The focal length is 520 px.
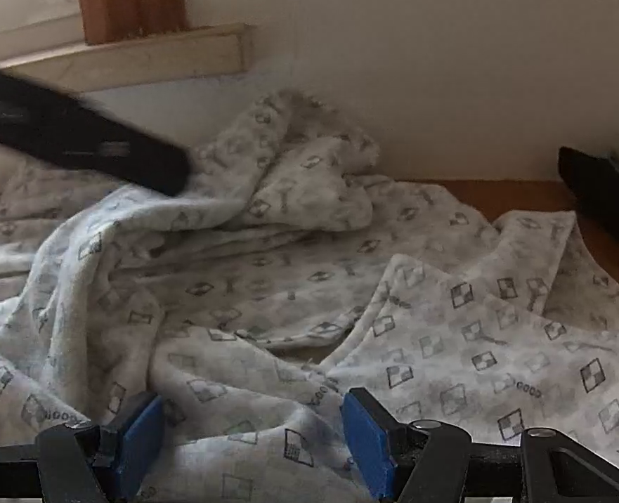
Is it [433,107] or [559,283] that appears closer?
[559,283]

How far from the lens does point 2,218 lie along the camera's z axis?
0.290 metres

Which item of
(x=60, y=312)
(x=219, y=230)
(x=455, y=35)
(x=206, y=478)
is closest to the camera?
(x=206, y=478)

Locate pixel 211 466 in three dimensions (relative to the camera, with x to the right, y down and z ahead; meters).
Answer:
(-0.026, 0.059, 0.135)

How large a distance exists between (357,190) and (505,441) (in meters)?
0.155

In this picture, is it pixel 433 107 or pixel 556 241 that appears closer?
pixel 556 241

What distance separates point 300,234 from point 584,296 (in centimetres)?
14.6

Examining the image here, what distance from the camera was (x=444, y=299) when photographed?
20.5 cm

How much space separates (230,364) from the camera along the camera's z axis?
0.560ft

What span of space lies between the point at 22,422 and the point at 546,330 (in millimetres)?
185

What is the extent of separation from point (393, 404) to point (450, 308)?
0.055 meters

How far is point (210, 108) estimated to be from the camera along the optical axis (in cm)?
33.5

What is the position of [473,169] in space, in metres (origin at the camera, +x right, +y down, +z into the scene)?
(0.116, -0.058, 0.357)

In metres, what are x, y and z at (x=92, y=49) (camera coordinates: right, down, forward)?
(-0.130, -0.126, 0.286)

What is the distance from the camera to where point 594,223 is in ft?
0.999

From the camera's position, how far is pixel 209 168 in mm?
277

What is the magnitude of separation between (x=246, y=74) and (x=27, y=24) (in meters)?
0.240

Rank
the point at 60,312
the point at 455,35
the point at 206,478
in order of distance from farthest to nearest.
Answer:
the point at 455,35 > the point at 60,312 > the point at 206,478

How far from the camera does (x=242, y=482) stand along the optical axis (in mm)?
133

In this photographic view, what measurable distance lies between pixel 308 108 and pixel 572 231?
175mm

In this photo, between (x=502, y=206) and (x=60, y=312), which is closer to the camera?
(x=60, y=312)

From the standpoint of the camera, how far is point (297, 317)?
0.212 meters

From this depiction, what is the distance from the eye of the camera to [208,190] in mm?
265
